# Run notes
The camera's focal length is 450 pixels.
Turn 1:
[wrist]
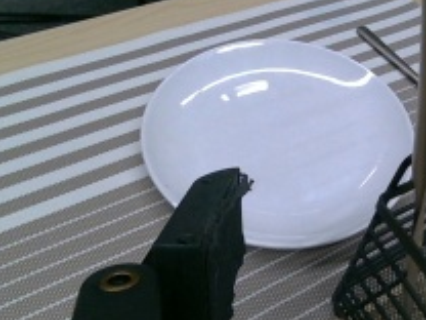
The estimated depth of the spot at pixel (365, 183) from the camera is 30.5 cm.
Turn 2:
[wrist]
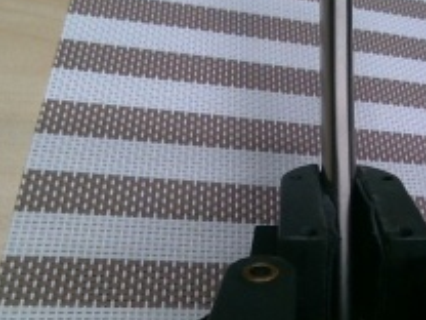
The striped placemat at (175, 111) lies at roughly 13.6 cm from the camera.
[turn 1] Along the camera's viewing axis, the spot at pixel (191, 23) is 44.0 cm out.
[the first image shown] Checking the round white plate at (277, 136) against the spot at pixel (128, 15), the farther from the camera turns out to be the spot at pixel (128, 15).
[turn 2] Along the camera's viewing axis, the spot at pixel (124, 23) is 15.3 cm out.
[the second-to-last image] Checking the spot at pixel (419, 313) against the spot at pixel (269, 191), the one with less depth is the spot at pixel (419, 313).
